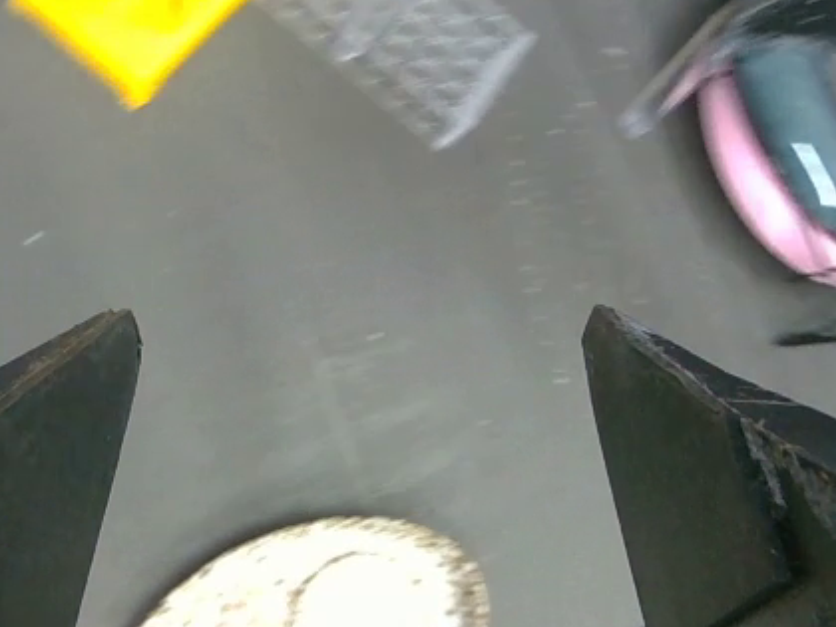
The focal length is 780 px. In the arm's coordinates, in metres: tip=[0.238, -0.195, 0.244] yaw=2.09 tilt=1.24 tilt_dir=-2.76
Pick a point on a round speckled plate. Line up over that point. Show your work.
Round speckled plate: at (335, 612)
Spot straight below the gripper: (178, 428)
Error right in the image: about 0.075 m
Error up in the image: about -0.078 m
Image right, in the arm's axes = (cos(yaw), sin(yaw)) = (cos(2.09), sin(2.09)) = (-0.496, 0.868)
Image up, in the arm's axes = (-sin(yaw), cos(yaw)) = (-0.868, -0.496)
Move = error right * image right + error up * image up = 0.075 * (-0.496, 0.868) + (-0.078) * (-0.868, -0.496) = (0.031, 0.104) m
Target = tip + move = (0.238, -0.195) + (0.031, 0.104) = (0.269, -0.091) m
Length of the move = sqrt(0.031^2 + 0.104^2) = 0.109 m
Lined up already (within 0.02 m)? 0.109 >= 0.02, so no
